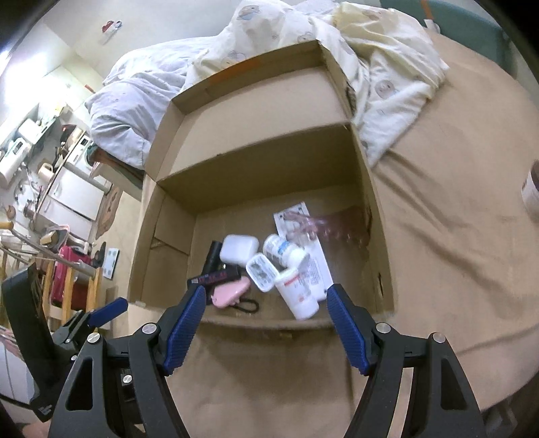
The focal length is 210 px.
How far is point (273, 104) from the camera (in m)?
0.235
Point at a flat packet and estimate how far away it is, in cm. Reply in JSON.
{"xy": [296, 216], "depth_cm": 23.8}
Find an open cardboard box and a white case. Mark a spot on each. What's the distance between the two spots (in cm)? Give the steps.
Open cardboard box: pixel (256, 165), depth: about 24.8 cm
White case: pixel (238, 249), depth: about 27.2 cm
Gap across the image: about 10.8 cm
Depth gap = 27.2 - 24.8 = 2.4 cm
Straight-line distance = sqrt(gap across the image^2 + depth gap^2) = sqrt(10.8^2 + 2.4^2) = 11.1 cm
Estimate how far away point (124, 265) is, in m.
1.272
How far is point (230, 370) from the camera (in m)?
0.222
